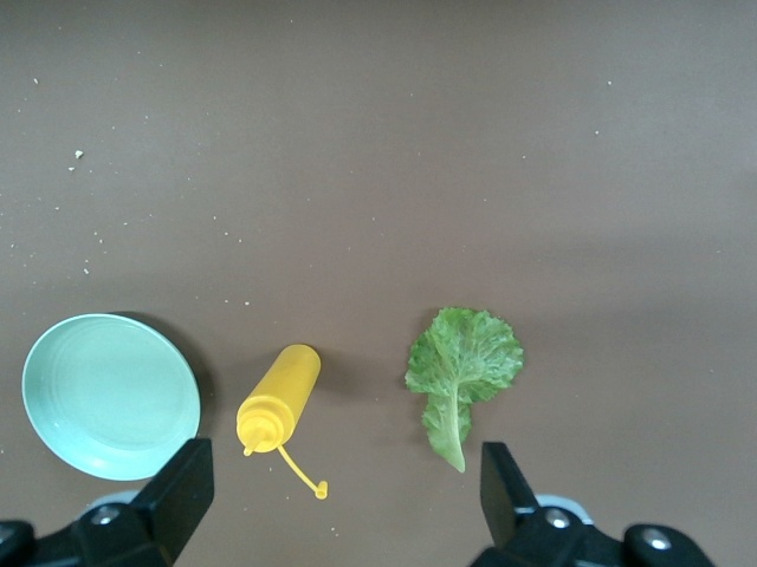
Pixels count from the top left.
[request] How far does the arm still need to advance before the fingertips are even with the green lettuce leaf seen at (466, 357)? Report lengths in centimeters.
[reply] 30.6 centimeters
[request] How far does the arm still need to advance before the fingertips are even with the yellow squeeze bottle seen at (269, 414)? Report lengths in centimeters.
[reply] 18.5 centimeters
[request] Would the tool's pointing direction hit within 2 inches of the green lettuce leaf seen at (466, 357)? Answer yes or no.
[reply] No
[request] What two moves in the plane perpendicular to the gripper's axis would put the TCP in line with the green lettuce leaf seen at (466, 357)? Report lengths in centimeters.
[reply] Right 10.2 centimeters; down 5.1 centimeters
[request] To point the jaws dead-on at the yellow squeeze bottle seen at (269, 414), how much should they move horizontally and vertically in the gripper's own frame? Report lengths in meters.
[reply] Left 0.074 meters; down 0.062 meters
